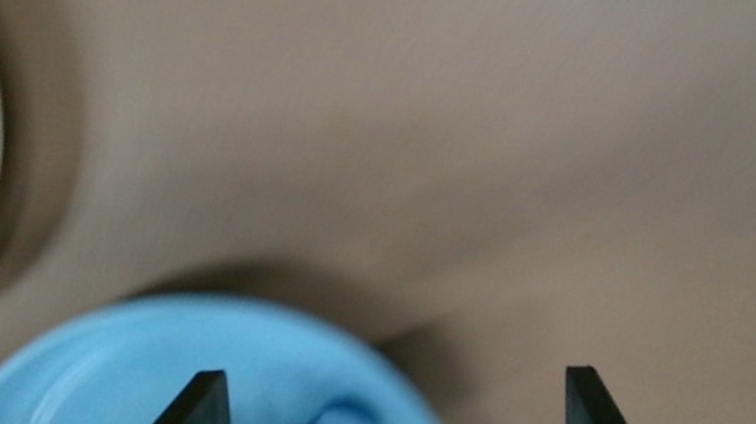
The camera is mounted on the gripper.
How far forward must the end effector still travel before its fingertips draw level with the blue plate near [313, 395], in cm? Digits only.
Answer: 5.1
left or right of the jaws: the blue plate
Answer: left
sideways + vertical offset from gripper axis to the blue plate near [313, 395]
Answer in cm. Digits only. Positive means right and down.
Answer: [-3.6, 3.4]
